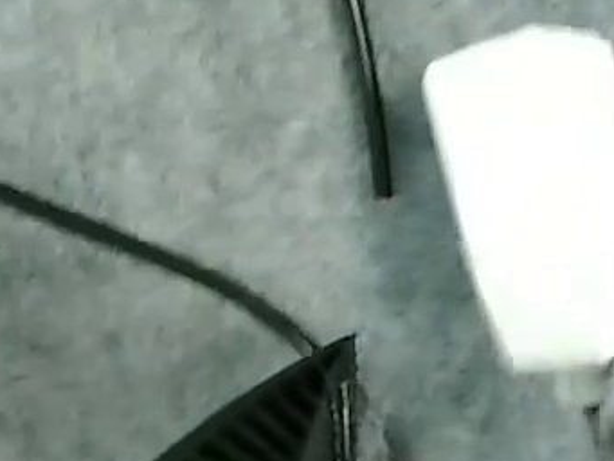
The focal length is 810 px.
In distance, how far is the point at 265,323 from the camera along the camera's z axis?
16.3 cm

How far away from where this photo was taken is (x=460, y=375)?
0.155 meters

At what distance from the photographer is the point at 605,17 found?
0.417 feet

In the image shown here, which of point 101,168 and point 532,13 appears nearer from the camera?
point 532,13

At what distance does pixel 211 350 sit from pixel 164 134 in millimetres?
45

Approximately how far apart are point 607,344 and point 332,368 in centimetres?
4.0

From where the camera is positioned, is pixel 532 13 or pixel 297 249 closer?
pixel 532 13

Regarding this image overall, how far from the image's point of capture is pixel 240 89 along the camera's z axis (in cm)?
15.1

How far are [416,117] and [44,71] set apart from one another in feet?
0.238

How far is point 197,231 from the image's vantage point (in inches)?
6.40

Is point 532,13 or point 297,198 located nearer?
point 532,13

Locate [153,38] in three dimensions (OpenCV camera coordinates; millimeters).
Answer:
(-28, -35, 153)

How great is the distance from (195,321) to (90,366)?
0.028 meters

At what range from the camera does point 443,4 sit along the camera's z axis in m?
0.135

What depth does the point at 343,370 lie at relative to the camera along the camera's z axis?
0.122m

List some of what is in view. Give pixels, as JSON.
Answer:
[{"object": "black wire", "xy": [126, 242]}, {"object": "smooth white block", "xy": [542, 188]}]

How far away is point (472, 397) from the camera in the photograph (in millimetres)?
155

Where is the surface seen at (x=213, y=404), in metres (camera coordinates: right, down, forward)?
(-0.019, 0.037, 0.174)
